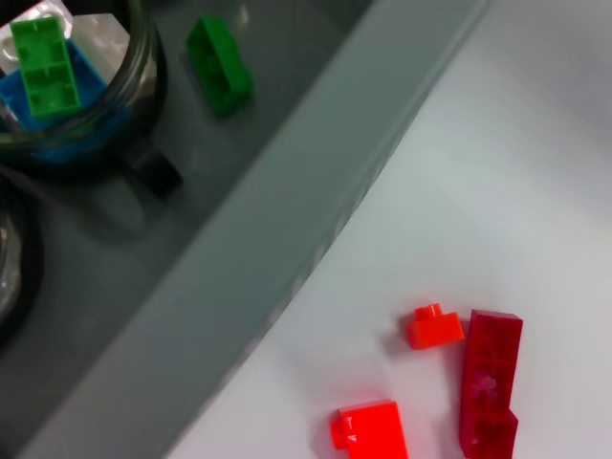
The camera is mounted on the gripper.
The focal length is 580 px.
Input: Which way would a fan aimed from the red block seen at x=368, y=430 at the green block seen at x=226, y=81 push the air, left or right as seen by the camera?
Output: left
Input: Suppose this photo were printed on window glass so it reads correctly from indoors. Seen from indoors, is the green block seen at x=226, y=81 to the left or right of the red block seen at x=368, y=430?
Output: left
Input: If the picture loses rows of pixels from its bottom, does the green block seen at x=226, y=81 outlast the red block seen at x=368, y=430?
Output: yes
